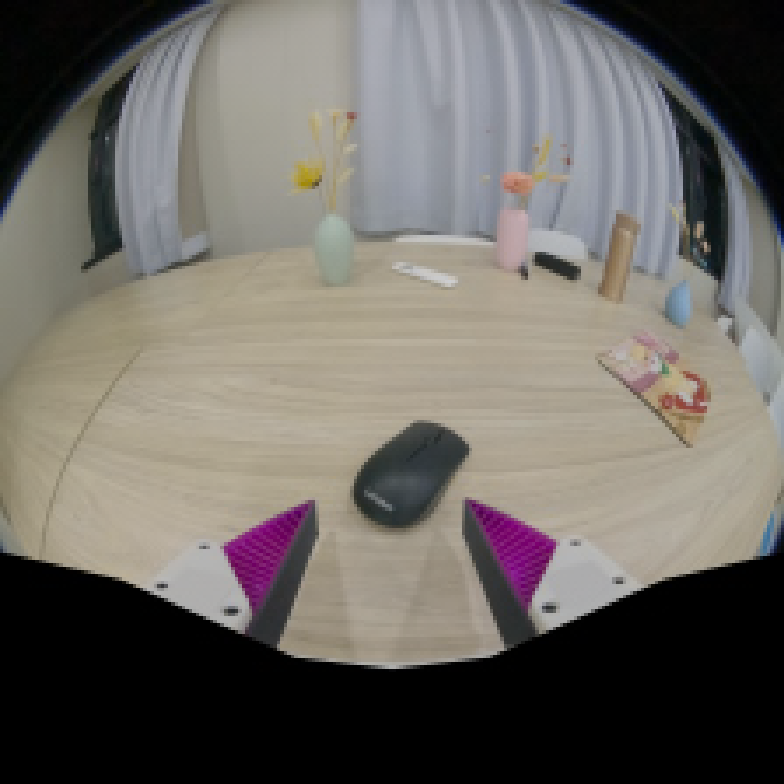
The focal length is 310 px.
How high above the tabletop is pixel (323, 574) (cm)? It's 0.0 centimetres up.
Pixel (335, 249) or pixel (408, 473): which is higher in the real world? Pixel (335, 249) is higher.
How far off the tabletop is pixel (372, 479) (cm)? It's 2.9 centimetres up.
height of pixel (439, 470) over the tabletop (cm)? Its height is 2.4 centimetres.
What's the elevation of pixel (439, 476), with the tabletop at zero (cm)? Its height is 2.3 centimetres.
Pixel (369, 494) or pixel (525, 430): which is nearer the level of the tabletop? It's pixel (525, 430).
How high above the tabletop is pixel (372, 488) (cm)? Its height is 2.9 centimetres.
